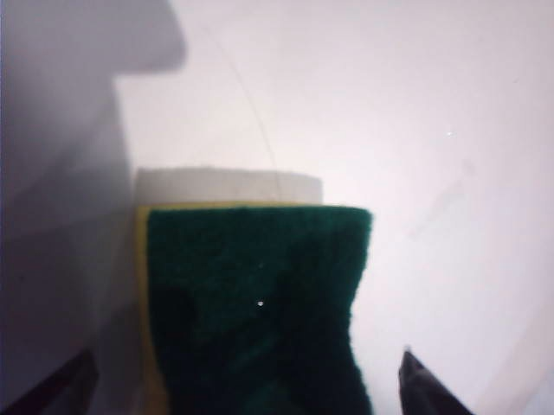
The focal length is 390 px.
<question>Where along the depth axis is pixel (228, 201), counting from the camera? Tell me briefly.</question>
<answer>It's about 12.8 centimeters away.</answer>
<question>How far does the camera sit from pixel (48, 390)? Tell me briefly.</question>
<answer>That's 8.0 centimeters.</answer>
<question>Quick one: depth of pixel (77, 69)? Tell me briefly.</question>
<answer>Pixel (77, 69) sits about 10.7 centimeters away.</answer>
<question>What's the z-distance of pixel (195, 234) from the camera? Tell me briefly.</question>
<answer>Somewhere near 12.0 centimeters.</answer>
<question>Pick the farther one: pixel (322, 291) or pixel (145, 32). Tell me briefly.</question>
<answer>Pixel (322, 291) is the farther one.</answer>
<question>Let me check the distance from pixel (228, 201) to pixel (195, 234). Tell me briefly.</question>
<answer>About 1.6 centimeters, straight-line.</answer>
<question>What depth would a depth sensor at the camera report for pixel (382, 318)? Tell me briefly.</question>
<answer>Looks like 16.2 centimeters.</answer>
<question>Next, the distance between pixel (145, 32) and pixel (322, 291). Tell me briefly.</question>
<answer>Somewhere around 10.3 centimeters.</answer>
